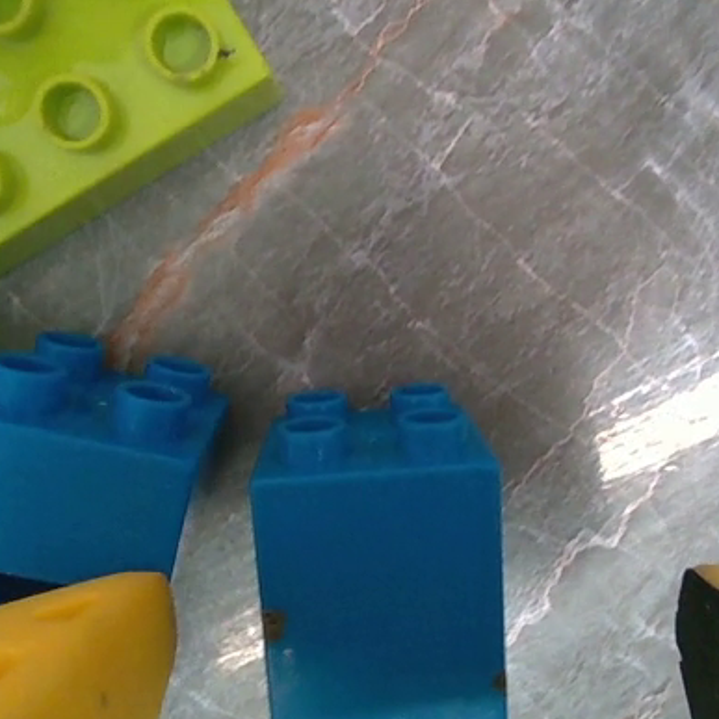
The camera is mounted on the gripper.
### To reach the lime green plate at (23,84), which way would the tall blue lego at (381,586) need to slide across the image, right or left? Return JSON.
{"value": "left"}

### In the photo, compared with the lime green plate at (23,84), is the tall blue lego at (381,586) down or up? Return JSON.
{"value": "down"}

